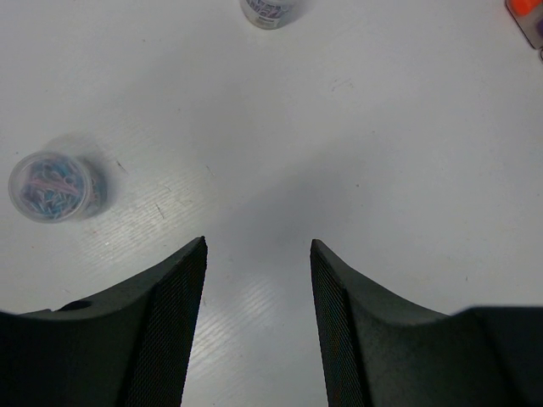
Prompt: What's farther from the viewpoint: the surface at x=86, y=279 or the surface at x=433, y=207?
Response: Seen from the camera, of the surface at x=86, y=279 and the surface at x=433, y=207 the further one is the surface at x=433, y=207.

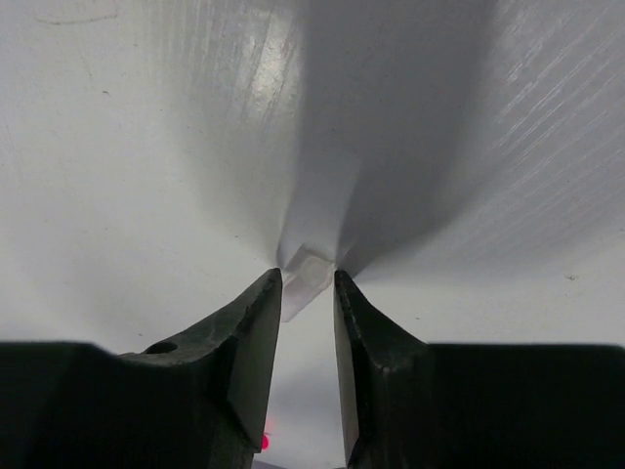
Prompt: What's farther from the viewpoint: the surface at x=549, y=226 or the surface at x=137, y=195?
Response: Seen from the camera, of the surface at x=549, y=226 and the surface at x=137, y=195 the further one is the surface at x=137, y=195.

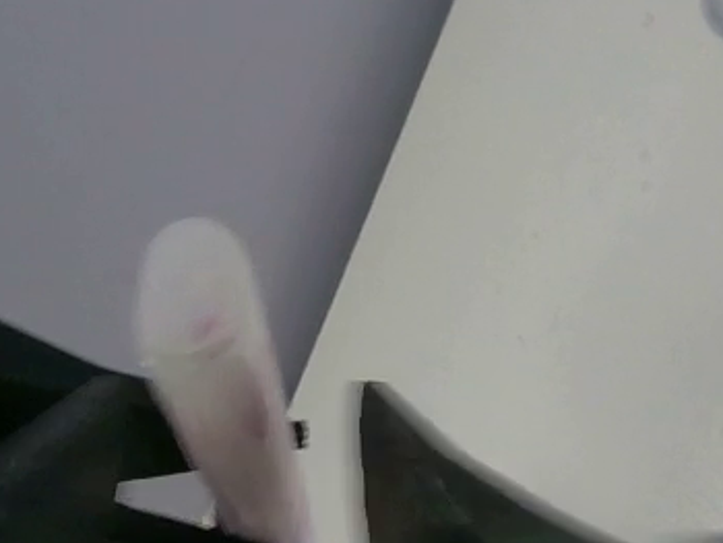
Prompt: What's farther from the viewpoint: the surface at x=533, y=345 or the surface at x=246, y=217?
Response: Seen from the camera, of the surface at x=533, y=345 and the surface at x=246, y=217 the further one is the surface at x=246, y=217.

